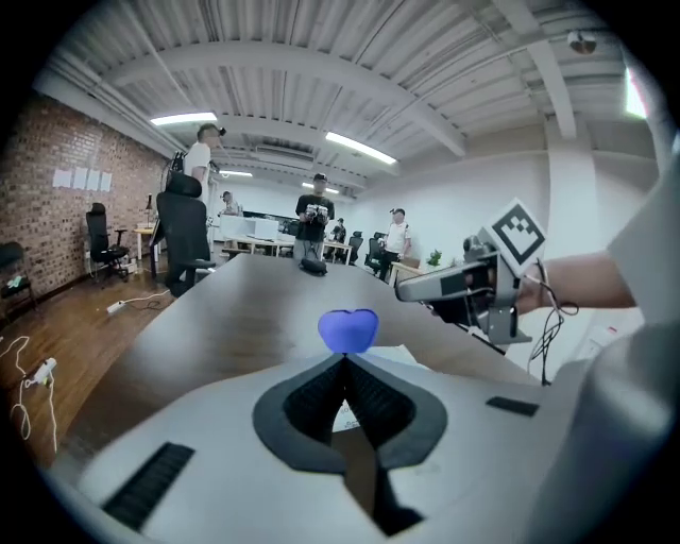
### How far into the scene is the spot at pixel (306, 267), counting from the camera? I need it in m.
Approximately 0.784 m.

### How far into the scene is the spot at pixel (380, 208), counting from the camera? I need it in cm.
Looks like 400.3 cm.

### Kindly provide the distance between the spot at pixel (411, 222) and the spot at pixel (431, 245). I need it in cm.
It comes to 72.8 cm.

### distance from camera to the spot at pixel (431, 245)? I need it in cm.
It's roughly 259.8 cm from the lens.

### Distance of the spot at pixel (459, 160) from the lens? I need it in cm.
Close to 192.5 cm.

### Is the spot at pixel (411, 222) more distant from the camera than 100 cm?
Yes.

